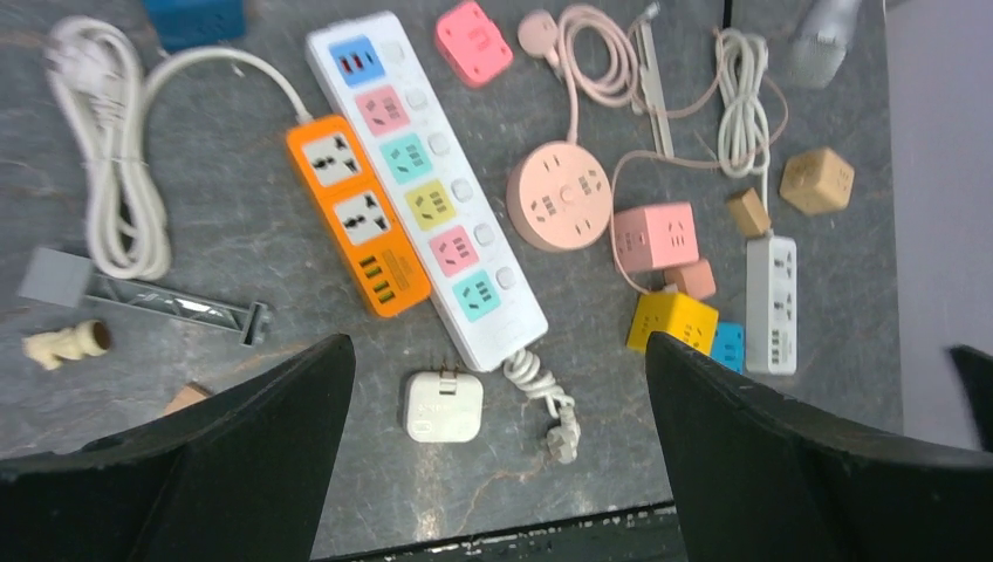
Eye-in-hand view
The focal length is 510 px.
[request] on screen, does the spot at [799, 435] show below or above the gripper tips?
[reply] Below
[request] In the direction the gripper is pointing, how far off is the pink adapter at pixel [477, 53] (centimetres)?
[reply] ~37.0 centimetres
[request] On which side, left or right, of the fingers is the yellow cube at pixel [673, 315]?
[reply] Right
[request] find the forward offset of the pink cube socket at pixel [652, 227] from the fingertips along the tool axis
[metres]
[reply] ~0.259 metres
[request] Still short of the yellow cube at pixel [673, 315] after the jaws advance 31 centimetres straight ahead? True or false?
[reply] False
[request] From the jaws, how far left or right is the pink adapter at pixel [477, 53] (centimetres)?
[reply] 2.1 centimetres to the left
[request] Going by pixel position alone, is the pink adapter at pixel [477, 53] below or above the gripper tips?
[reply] Above
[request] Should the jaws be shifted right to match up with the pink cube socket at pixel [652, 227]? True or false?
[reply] True
